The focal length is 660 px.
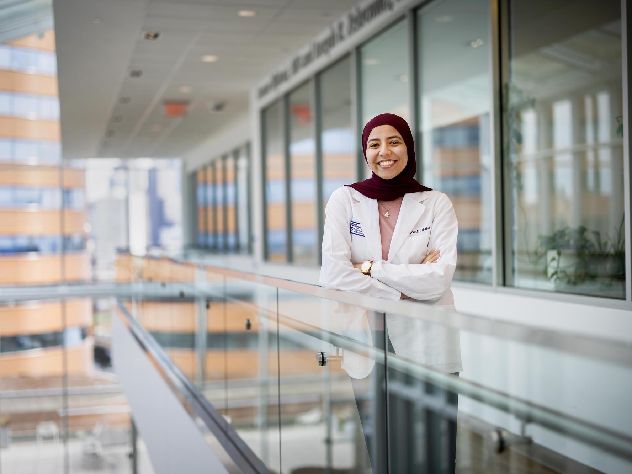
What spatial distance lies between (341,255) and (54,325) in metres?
17.1

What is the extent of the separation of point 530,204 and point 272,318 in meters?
3.54

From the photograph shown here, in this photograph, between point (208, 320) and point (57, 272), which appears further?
point (57, 272)

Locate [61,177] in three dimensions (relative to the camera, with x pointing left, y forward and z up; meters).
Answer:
(7.17, 18.63, 1.66)

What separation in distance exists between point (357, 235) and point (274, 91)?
26.7ft

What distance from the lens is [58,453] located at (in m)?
15.6

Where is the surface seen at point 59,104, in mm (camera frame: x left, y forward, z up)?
(4643, 12003, 2405)

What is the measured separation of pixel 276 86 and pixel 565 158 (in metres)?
5.23

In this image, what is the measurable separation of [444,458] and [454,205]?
208 inches

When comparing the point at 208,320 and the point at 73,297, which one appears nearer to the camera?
the point at 208,320

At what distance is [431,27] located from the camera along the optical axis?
6266 millimetres

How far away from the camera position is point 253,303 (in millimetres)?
4185

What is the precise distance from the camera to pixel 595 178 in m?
6.06

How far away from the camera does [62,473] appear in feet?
49.5

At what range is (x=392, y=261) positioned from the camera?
2786mm

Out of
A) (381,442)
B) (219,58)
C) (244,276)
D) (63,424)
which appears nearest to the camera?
(381,442)

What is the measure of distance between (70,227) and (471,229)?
48.0 feet

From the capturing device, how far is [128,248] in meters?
18.0

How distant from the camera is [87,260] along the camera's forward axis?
18.9 metres

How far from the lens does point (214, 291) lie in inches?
209

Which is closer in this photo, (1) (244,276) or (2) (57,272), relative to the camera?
(1) (244,276)

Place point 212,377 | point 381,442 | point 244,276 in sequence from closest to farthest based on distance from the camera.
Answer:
point 381,442
point 244,276
point 212,377

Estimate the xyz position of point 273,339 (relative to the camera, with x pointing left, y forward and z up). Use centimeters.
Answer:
(24, 371, -57)
